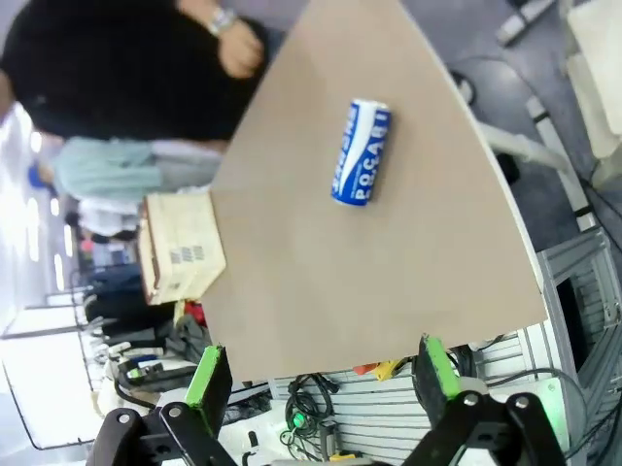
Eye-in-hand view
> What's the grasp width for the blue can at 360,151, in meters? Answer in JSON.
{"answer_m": 0.053}
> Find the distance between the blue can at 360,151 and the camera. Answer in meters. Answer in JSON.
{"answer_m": 0.436}
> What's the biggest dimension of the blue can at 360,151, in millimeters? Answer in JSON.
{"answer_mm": 140}
